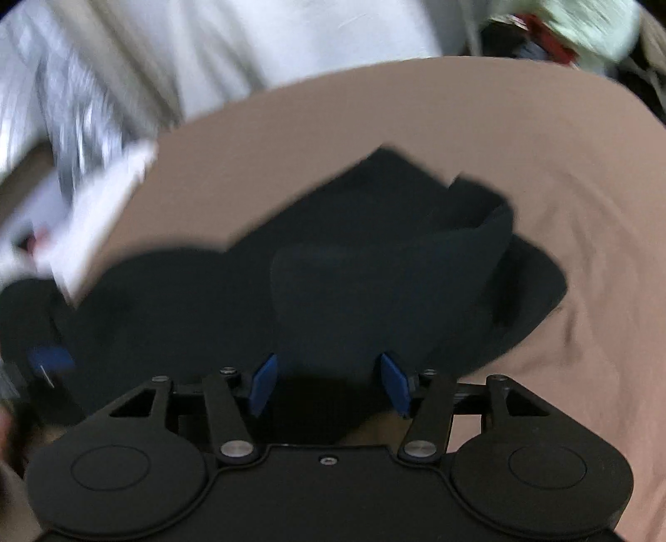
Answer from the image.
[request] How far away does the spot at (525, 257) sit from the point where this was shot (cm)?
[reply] Looks like 17.2 centimetres.
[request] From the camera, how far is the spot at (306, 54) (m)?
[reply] About 0.647 metres.
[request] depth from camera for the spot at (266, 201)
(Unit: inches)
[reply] Roughly 11.8 inches from the viewpoint.
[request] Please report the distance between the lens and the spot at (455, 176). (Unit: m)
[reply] Looks like 0.235 metres.
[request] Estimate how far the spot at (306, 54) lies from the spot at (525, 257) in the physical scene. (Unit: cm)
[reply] About 78.9 centimetres.
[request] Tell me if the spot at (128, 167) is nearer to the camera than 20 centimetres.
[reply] nope
